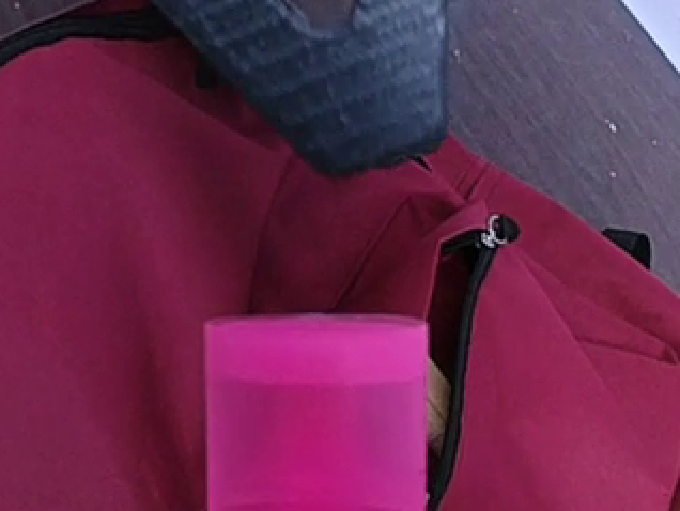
[INFO] the spot at (375,326) observed depth (inches): 3
[INFO] distance camera to the pink-capped marker seen at (317,456) (inches): 3
[INFO] the spot at (37,142) distance to camera (inches): 10
[INFO] camera range to the spot at (238,217) (inches): 11
[INFO] estimated depth of the spot at (78,370) (inches): 9
[INFO] line length the pink-capped marker seen at (317,456) to the spot at (238,217) (inches): 9
[INFO] camera-nearest of the spot at (490,347) and the spot at (52,274): spot at (52,274)
